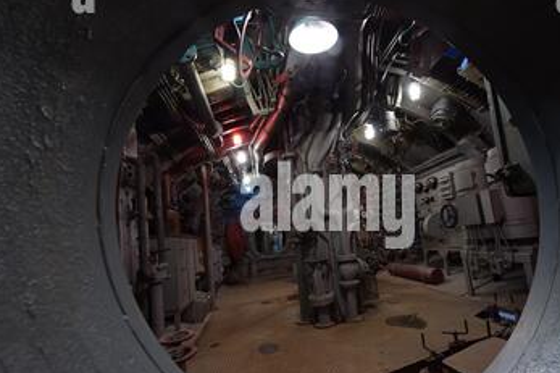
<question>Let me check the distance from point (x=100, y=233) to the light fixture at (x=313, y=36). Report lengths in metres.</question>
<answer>Around 1.410 m, point to point.</answer>
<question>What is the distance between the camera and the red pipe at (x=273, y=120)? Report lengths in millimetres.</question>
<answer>The red pipe at (x=273, y=120) sits about 3096 mm away.</answer>
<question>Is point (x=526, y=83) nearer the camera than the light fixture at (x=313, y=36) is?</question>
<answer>yes</answer>
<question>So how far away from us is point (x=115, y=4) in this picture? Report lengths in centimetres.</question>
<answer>Maybe 93.3 cm.</answer>
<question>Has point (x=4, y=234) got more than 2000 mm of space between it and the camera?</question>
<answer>no</answer>
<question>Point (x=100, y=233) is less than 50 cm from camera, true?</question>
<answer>no</answer>
